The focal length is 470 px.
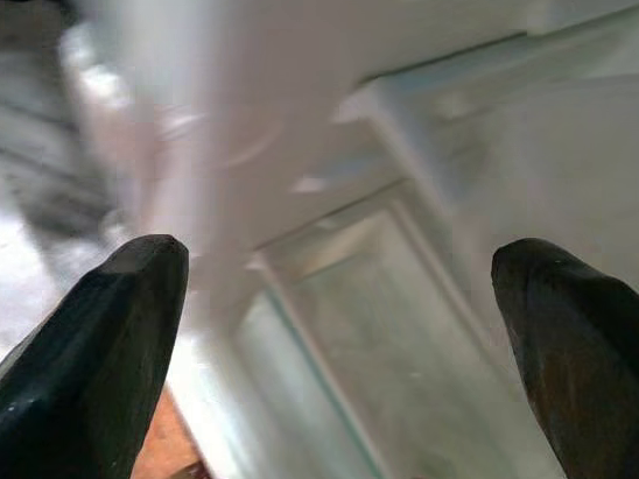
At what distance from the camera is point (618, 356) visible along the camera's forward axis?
2.56 inches

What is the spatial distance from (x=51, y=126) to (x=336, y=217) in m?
0.682

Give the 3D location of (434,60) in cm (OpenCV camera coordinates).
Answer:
(4.3, -6.7, 17.7)

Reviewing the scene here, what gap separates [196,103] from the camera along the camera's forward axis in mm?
126

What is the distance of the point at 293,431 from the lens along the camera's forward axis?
462mm

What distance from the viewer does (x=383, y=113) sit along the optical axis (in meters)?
0.172

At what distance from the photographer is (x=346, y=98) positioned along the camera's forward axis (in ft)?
0.557

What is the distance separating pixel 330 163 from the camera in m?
0.221

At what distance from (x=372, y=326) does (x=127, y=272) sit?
0.318m

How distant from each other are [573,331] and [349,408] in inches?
9.34

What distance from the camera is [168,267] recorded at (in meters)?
0.089

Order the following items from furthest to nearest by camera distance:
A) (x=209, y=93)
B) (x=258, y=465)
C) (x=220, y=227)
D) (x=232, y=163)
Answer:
(x=258, y=465), (x=220, y=227), (x=232, y=163), (x=209, y=93)

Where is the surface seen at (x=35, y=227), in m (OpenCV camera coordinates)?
(-0.439, -0.018, 0.707)

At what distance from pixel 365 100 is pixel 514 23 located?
0.231 feet

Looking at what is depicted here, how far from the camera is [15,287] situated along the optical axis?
2.177 feet

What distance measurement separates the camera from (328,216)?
1.084ft

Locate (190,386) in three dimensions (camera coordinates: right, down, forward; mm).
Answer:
(-129, 147, 467)

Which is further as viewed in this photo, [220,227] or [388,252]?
[388,252]

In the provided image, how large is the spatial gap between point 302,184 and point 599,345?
0.564 feet

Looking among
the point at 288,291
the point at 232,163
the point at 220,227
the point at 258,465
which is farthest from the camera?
the point at 258,465

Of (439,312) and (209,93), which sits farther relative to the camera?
(439,312)

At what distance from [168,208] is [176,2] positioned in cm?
9.1
